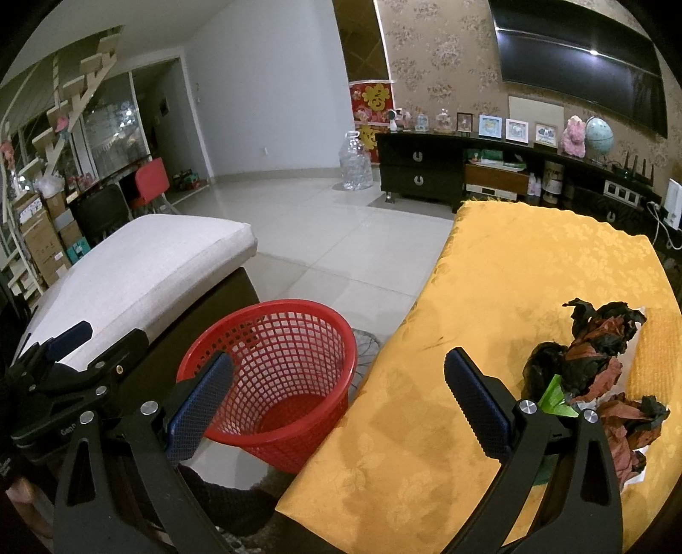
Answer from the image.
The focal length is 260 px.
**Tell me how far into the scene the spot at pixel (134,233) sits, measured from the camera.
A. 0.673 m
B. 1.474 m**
A

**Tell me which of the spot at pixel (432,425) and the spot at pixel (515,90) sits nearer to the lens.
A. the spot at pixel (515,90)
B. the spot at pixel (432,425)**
B

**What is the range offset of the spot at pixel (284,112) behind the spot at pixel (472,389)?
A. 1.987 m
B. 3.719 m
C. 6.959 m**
A

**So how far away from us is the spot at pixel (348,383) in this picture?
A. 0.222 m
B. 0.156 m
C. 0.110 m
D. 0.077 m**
A

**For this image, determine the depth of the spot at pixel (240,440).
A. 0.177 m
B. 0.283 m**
A

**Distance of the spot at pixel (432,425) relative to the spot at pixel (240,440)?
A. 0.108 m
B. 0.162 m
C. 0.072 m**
B

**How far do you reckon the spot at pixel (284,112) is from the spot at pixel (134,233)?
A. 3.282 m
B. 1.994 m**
B

